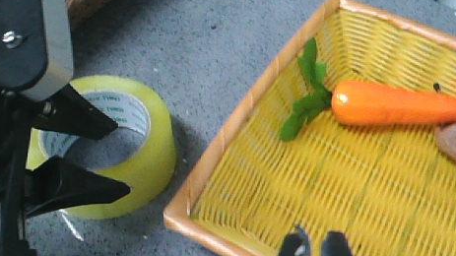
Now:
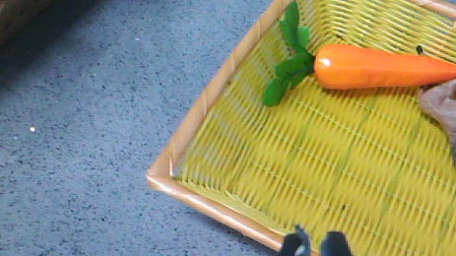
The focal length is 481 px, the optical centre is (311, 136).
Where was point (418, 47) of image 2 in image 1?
[435, 85]
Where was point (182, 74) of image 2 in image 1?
[199, 106]
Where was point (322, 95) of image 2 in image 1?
[338, 129]
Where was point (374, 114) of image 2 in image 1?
[391, 150]
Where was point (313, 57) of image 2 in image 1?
[330, 93]
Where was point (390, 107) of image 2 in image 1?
[407, 144]
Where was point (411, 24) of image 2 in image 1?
[428, 61]
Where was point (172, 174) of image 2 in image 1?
[189, 213]
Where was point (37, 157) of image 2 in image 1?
hidden
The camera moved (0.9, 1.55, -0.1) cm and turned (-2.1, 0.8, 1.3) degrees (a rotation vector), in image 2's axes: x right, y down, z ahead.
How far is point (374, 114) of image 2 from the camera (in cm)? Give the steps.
Same point in image 1: (391, 150)
Lens distortion: small
Without the rotation = (391, 150) rotated by (2.1, -0.8, -1.3) degrees = (384, 131)
Shift in y = 131 - 114 = 17 px
Pixels from centre = 131 - 136 = -5 px
Depth = (focal length * move down - pixels from centre * move ahead) / shift = (481 * 1.55 - (-5) * (-0.1)) / 17 = (745.55 - 0.5) / 17 = 745.05 / 17 = 43.8 cm
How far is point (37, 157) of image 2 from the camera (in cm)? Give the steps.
Same point in image 1: hidden, so can't triangulate
Depth by eye ~ 39.0 cm
